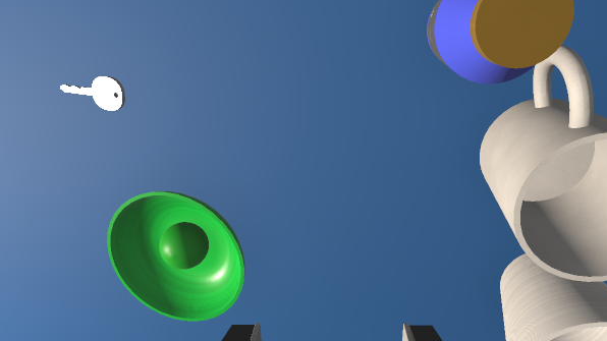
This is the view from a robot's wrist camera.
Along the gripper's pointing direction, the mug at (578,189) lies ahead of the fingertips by 0.17m.
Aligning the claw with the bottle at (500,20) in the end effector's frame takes 0.06m to the right and 0.09m up.
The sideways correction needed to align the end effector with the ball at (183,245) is 0.12m to the left.
